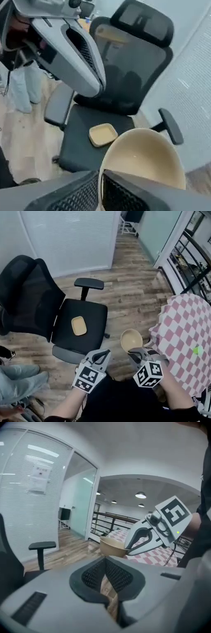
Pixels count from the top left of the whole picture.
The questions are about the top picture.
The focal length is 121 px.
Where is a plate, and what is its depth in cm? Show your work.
Pixel: (102, 134)
Opposite edges: (99, 125), (106, 144)
Size in pixels = √((106 − 99)² + (144 − 125)²) = 20 px
Physical size ≈ 12.5 cm
Depth = focal length × physical size / size in pixels = 121 × 12.5 / 20 = 75.6 cm
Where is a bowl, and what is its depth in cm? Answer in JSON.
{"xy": [144, 152], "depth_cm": 13.8}
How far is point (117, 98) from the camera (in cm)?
83.1
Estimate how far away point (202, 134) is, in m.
1.048
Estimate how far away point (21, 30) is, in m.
0.113
